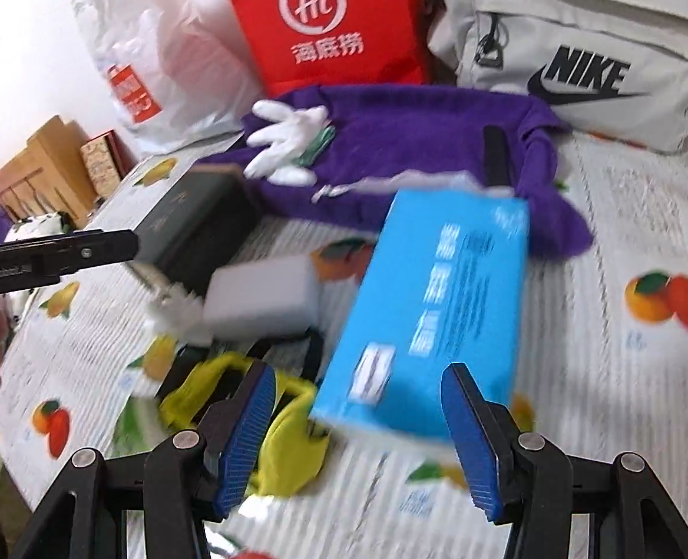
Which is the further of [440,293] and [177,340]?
[177,340]

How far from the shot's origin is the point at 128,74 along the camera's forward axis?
14.91 inches

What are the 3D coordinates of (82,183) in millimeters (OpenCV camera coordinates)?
(-758, -273, 822)

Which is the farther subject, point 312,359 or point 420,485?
point 312,359

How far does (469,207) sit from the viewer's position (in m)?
0.20

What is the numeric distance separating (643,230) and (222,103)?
52.9 cm

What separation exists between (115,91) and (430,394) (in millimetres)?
584

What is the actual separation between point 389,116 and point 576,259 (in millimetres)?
281

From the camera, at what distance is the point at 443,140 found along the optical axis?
350 millimetres

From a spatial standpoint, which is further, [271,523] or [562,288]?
[562,288]

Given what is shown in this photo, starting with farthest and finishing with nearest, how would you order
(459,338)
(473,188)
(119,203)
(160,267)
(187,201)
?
(119,203)
(187,201)
(160,267)
(473,188)
(459,338)

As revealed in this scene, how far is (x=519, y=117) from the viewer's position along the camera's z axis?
322 millimetres

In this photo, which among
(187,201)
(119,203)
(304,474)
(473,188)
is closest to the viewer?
(304,474)

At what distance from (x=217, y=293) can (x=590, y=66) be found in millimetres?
407

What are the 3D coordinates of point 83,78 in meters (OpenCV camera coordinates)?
(-0.654, -0.495, 0.623)

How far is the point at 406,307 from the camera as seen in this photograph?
0.572ft

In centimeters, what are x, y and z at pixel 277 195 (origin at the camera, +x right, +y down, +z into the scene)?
(-6.0, -7.5, 31.5)

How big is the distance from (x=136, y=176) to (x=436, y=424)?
0.59 metres

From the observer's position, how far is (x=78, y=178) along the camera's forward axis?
804mm

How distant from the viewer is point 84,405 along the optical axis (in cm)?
25.8

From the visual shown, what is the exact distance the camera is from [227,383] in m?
0.22

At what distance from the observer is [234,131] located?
492 mm

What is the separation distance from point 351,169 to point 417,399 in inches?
10.25
